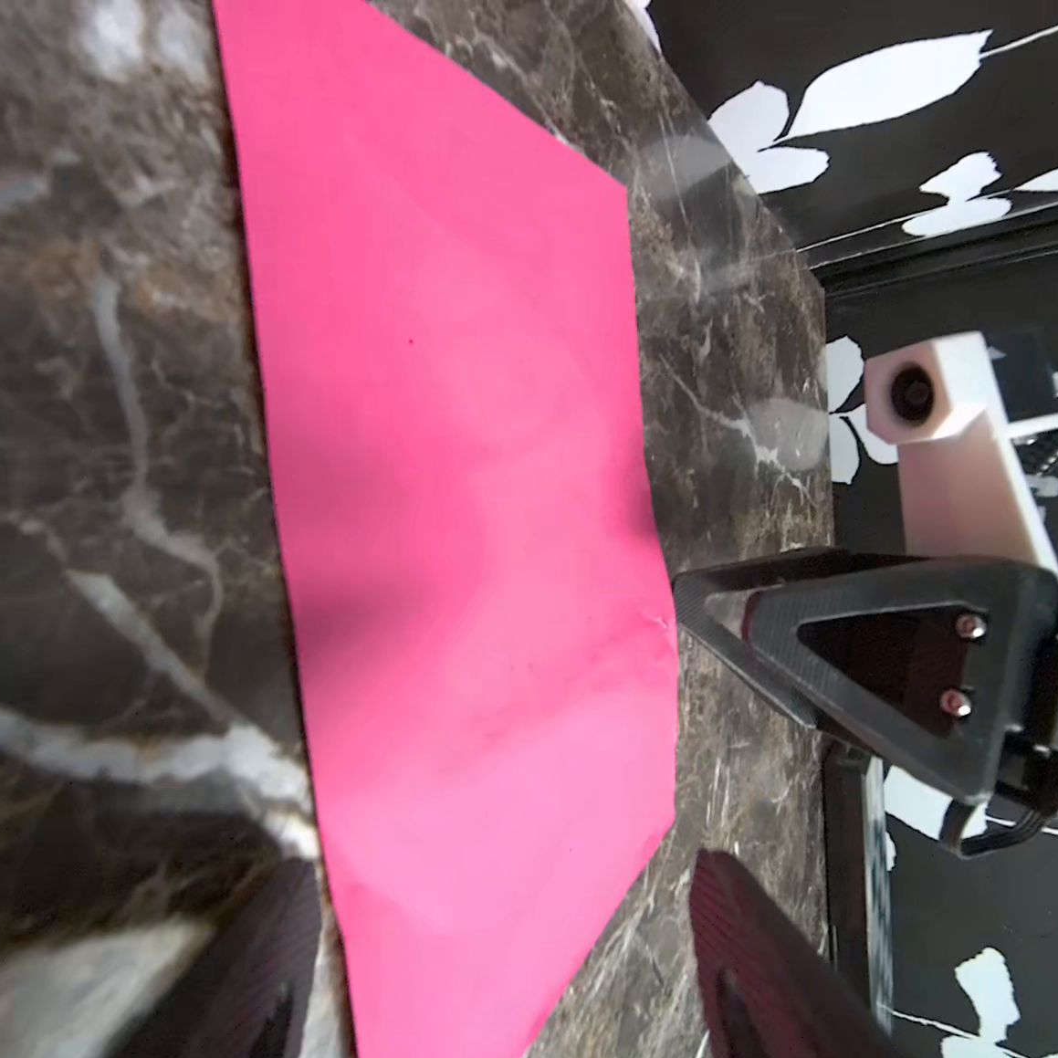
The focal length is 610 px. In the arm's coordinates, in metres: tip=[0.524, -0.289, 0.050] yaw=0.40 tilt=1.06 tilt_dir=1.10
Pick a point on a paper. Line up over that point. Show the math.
Paper: pixel (441, 264)
Going straight down, the gripper lands at: (376, 842)
Gap right in the image ≈ 0.009 m
Gap up in the image ≈ 0.107 m
Image right, in the arm's axes = (cos(yaw), sin(yaw)) = (cos(0.40), sin(0.40)) = (0.921, 0.389)
Image up, in the arm's axes = (-sin(yaw), cos(yaw)) = (-0.389, 0.921)
Move = gap right * image right + gap up * image up = 0.009 * (0.921, 0.389) + 0.107 * (-0.389, 0.921) = (-0.033, 0.102) m
Target = tip + move = (0.524, -0.289) + (-0.033, 0.102) = (0.491, -0.187) m
Distance to move = sqrt((-0.033)^2 + 0.102^2) = 0.107 m
Lined up before moving (within 0.02 m)? 0.107 >= 0.02, so no
